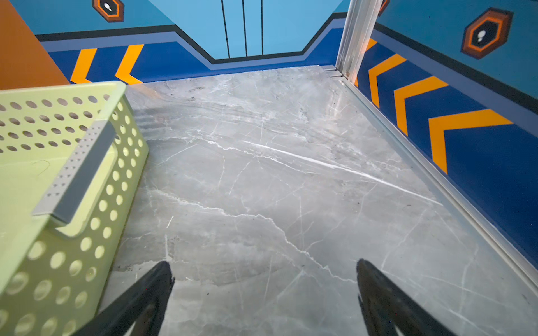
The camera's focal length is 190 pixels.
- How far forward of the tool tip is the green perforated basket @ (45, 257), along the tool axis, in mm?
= 9
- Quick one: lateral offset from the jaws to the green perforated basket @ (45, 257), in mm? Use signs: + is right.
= -122
